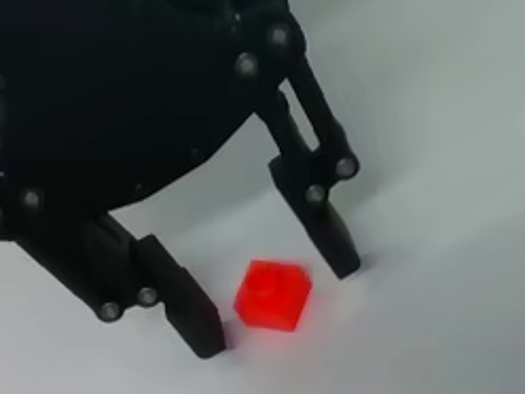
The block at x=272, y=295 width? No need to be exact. Close to 0.02 m.
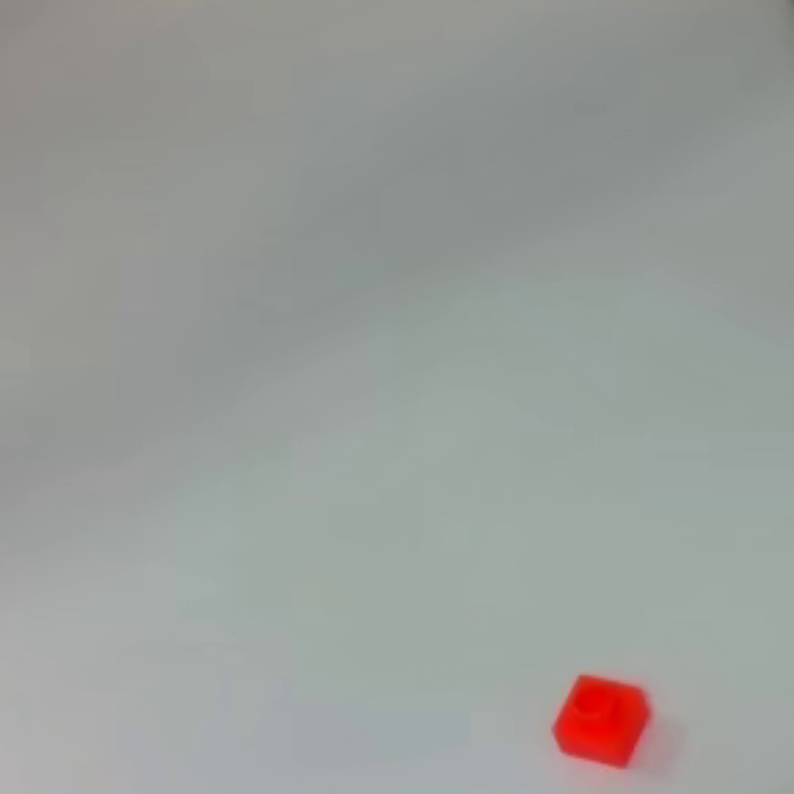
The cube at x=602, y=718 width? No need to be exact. Close to 0.02 m.
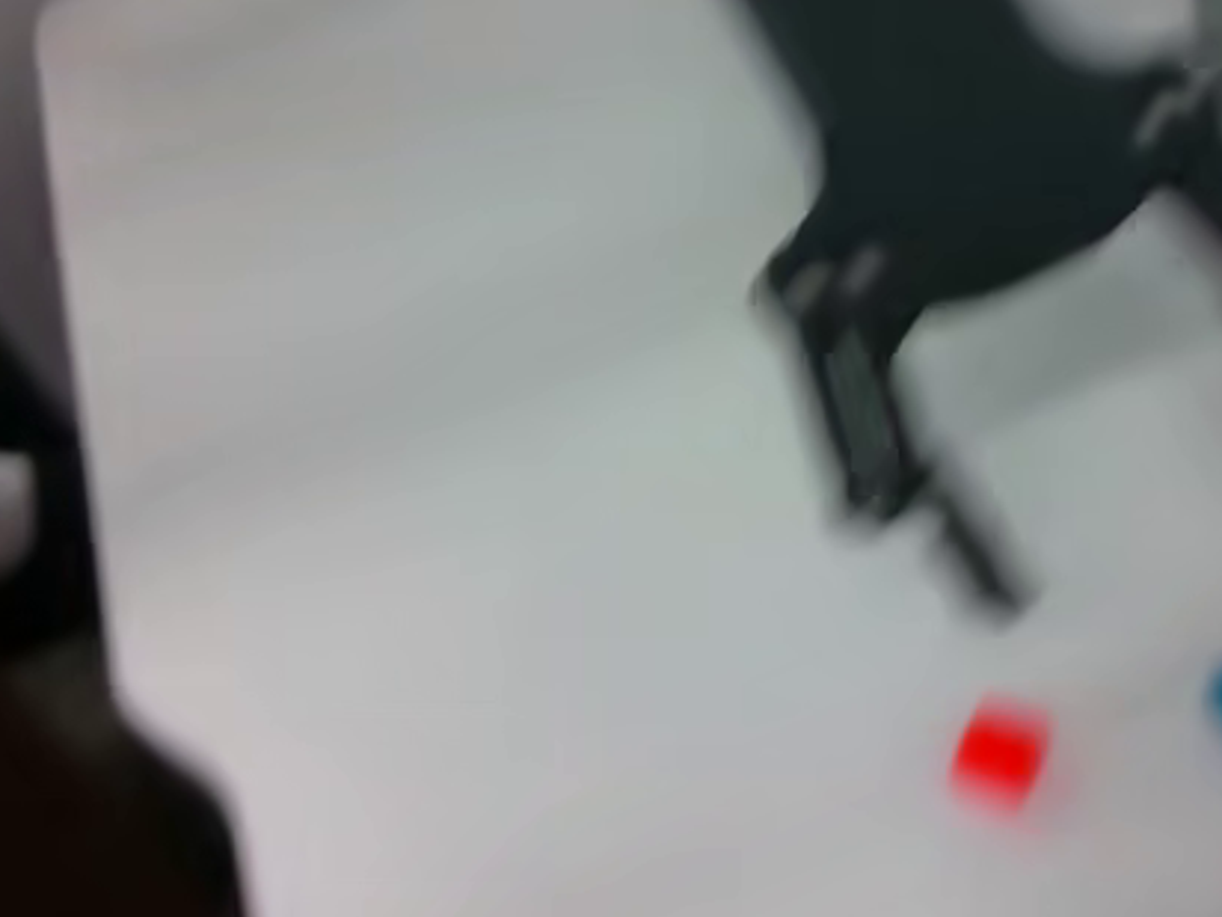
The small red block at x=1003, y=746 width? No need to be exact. Close to 0.02 m.
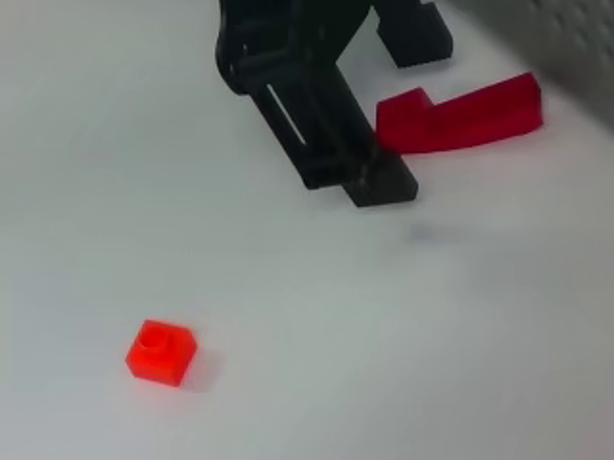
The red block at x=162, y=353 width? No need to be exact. Close to 0.02 m.
